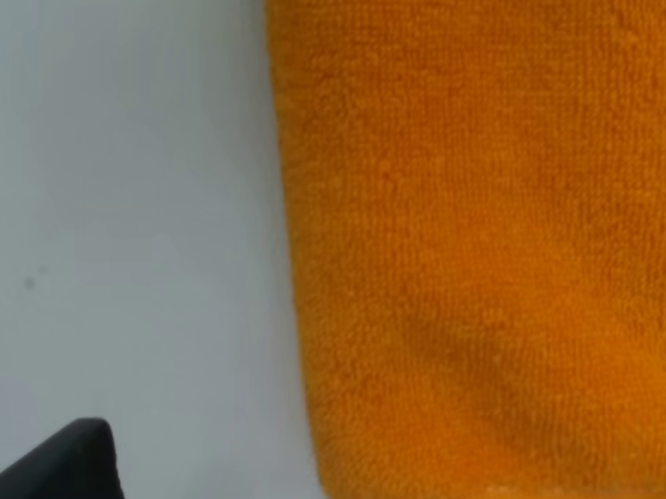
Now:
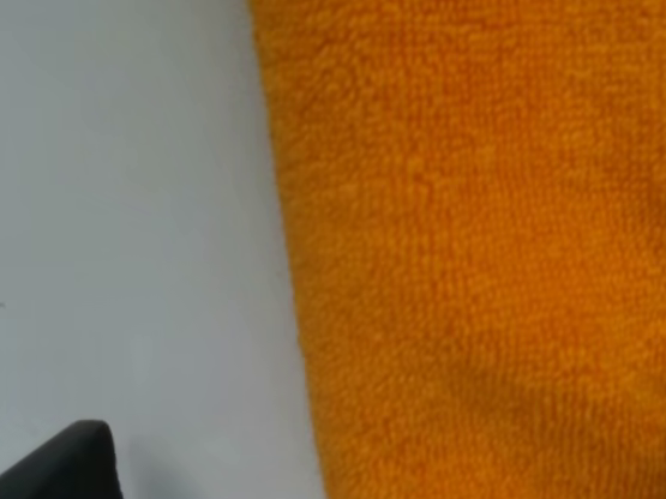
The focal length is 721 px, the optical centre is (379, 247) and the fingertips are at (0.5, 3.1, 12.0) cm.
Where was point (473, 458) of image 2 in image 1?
[419, 394]
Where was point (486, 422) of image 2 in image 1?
[429, 366]
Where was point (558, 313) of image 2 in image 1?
[484, 281]
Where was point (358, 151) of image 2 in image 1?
[344, 154]
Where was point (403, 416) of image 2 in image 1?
[367, 357]
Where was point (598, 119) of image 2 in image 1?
[517, 142]
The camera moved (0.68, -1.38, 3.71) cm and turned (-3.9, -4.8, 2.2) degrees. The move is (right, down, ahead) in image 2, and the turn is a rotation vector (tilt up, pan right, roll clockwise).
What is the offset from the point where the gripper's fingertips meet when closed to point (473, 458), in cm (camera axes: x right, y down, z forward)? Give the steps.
Match in image 1: (419, 394)
Lens distortion: small
Without the rotation = (419, 394) rotated by (3.9, 4.8, -2.2) degrees = (484, 342)
Parallax in y = 342 - 458 = -116 px
Pixels from centre = 342 - 247 = 95 px
Depth = (focal length * move down - pixels from centre * move ahead) / parallax = (721 * (-1.38) - 95 * 3.71) / (-116) = (-994.98 - 352.45) / (-116) = -1347.43 / (-116) = 11.6 cm
Right of the camera = (x - centre x) * depth / focal length = (473 - 379) * 11.6 / 721 = 1.5 cm
Down from the camera = (y - centre y) * depth / focal length = (458 - 247) * 11.6 / 721 = 3.4 cm
From the fingertips = (right, down, depth) - fingertips = (1.5, 3.4, 11.6) - (0.5, 3.1, 12.0) = (1.0, 0.3, -0.4) cm
Is that point where the fingertips would close? yes
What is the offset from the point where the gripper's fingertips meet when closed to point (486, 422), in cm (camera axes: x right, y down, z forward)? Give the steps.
Match in image 1: (429, 366)
Lens distortion: small
Without the rotation = (429, 366) rotated by (3.9, 4.8, -2.2) degrees = (493, 314)
Parallax in y = 314 - 422 = -108 px
Pixels from centre = 314 - 247 = 67 px
Depth = (focal length * move down - pixels from centre * move ahead) / parallax = (721 * (-1.38) - 67 * 3.71) / (-108) = (-994.98 - 248.57) / (-108) = -1243.55 / (-108) = 11.5 cm
Right of the camera = (x - centre x) * depth / focal length = (486 - 379) * 11.5 / 721 = 1.7 cm
Down from the camera = (y - centre y) * depth / focal length = (422 - 247) * 11.5 / 721 = 2.8 cm
From the fingertips = (right, down, depth) - fingertips = (1.7, 2.8, 11.5) - (0.5, 3.1, 12.0) = (1.2, -0.3, -0.5) cm
Is that point where the fingertips would close? yes
